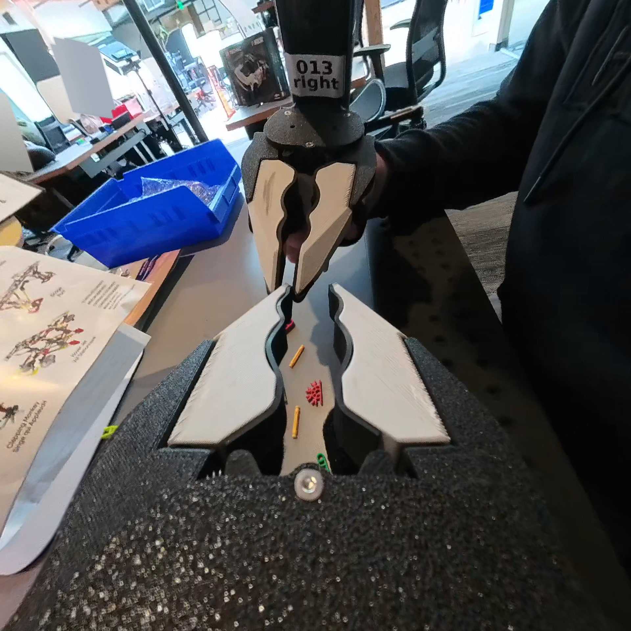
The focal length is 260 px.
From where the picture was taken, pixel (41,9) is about 156.1 inches away.
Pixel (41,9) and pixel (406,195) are 281.0 inches apart.
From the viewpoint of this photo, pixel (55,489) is 9.8 inches away.
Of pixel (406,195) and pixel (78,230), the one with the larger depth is pixel (78,230).
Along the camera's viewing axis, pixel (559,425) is 6.8 inches out.
